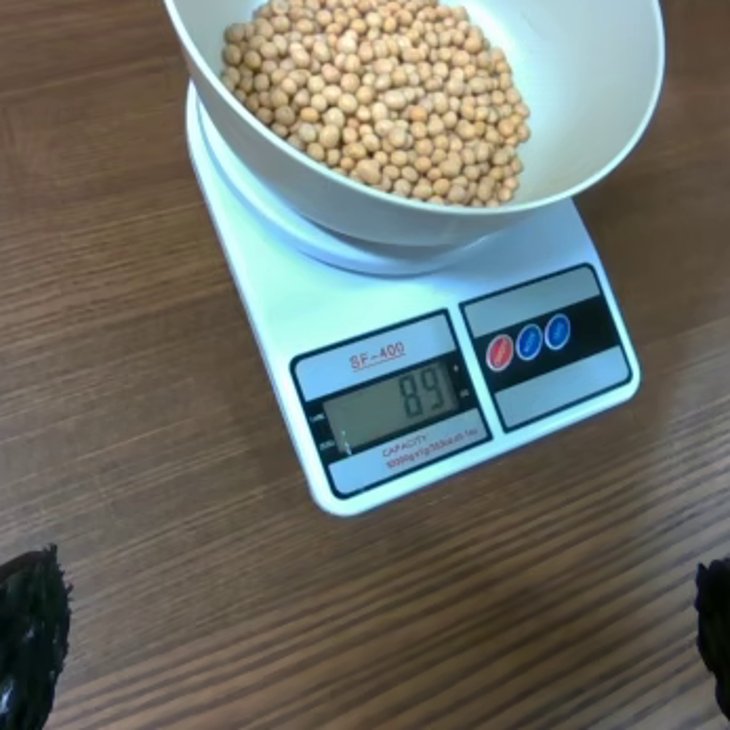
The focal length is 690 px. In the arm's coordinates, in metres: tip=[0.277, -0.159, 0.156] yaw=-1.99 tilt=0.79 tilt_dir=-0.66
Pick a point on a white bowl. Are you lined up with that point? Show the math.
White bowl: at (573, 24)
Going straight down, the gripper lands at: (289, 578)
Offset right in the image ≈ 0.091 m
Offset up in the image ≈ 0.205 m
Image right, in the arm's axes = (cos(yaw), sin(yaw)) = (cos(-1.99), sin(-1.99)) = (-0.407, -0.913)
Image up, in the arm's axes = (-sin(yaw), cos(yaw)) = (0.913, -0.407)
Move = offset right × image right + offset up × image up = 0.091 × (-0.407, -0.913) + 0.205 × (0.913, -0.407) = (0.150, -0.167) m
Target = tip + move = (0.277, -0.159) + (0.150, -0.167) = (0.427, -0.326) m
Distance to move = √(0.150² + (-0.167)²) = 0.224 m
Lined up (within 0.02 m)? 0.224 ≥ 0.02, so no
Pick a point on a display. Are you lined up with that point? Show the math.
Display: at (409, 396)
Going straight down, the gripper lands at: (289, 578)
Offset right in the image ≈ 0.039 m
Offset up in the image ≈ 0.067 m
Image right, in the arm's axes = (cos(yaw), sin(yaw)) = (cos(-1.99), sin(-1.99)) = (-0.407, -0.913)
Image up, in the arm's axes = (-sin(yaw), cos(yaw)) = (0.913, -0.407)
Move = offset right × image right + offset up × image up = 0.039 × (-0.407, -0.913) + 0.067 × (0.913, -0.407) = (0.045, -0.063) m
Target = tip + move = (0.277, -0.159) + (0.045, -0.063) = (0.322, -0.222) m
Distance to move = √(0.045² + (-0.063)²) = 0.077 m
Lined up (within 0.02 m)? 0.077 ≥ 0.02, so no
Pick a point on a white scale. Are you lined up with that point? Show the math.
White scale: at (447, 352)
Going straight down, the gripper lands at: (289, 578)
Offset right in the image ≈ 0.054 m
Offset up in the image ≈ 0.084 m
Image right, in the arm's axes = (cos(yaw), sin(yaw)) = (cos(-1.99), sin(-1.99)) = (-0.407, -0.913)
Image up, in the arm's axes = (-sin(yaw), cos(yaw)) = (0.913, -0.407)
Move = offset right × image right + offset up × image up = 0.054 × (-0.407, -0.913) + 0.084 × (0.913, -0.407) = (0.055, -0.083) m
Target = tip + move = (0.277, -0.159) + (0.055, -0.083) = (0.332, -0.242) m
Distance to move = √(0.055² + (-0.083)²) = 0.100 m
Lined up (within 0.02 m)? 0.100 ≥ 0.02, so no
